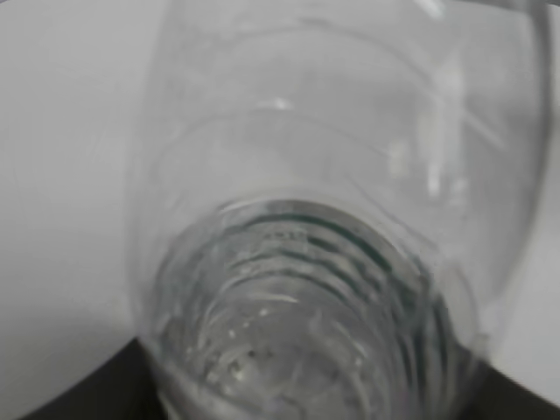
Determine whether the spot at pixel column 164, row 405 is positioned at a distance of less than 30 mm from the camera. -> no
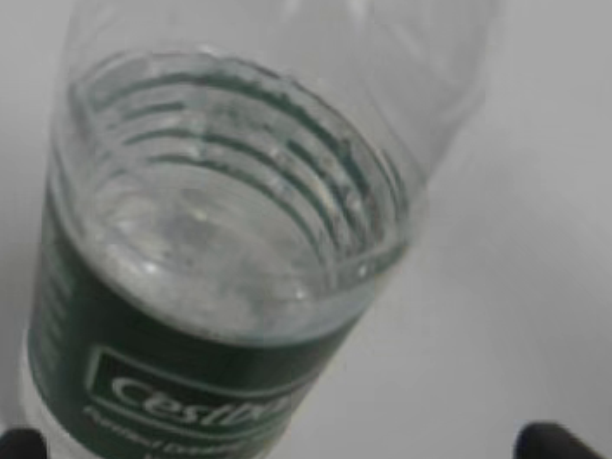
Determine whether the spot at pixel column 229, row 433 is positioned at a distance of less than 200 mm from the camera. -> yes
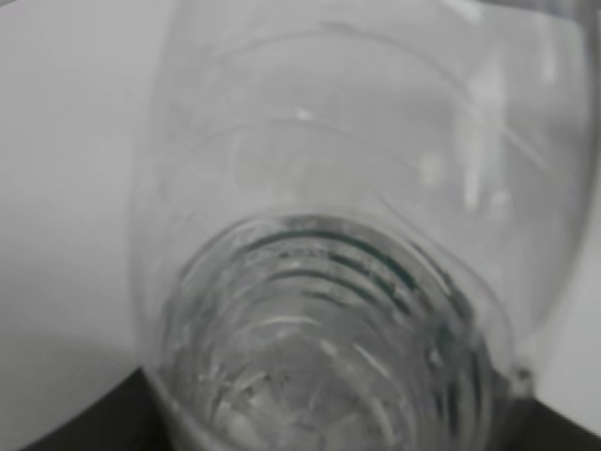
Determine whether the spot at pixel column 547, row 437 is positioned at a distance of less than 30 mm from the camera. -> no
